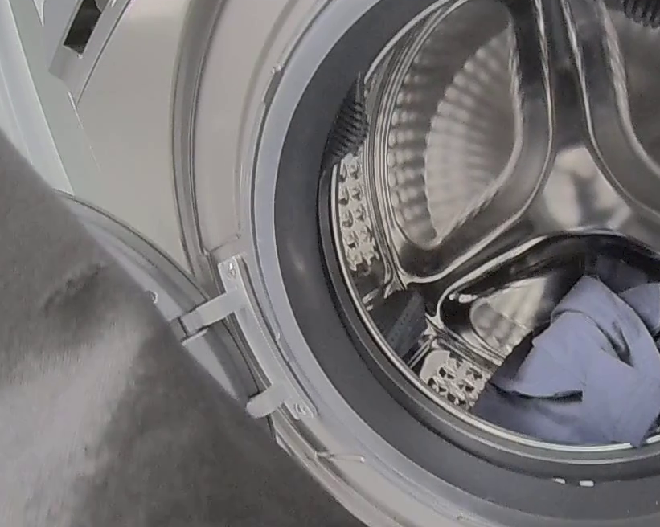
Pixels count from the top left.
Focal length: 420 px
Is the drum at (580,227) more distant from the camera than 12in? Yes.
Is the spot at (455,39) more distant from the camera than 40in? No.
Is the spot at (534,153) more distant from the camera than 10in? Yes.
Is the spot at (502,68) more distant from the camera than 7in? Yes.
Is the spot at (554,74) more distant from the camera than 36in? No.
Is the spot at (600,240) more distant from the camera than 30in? No.
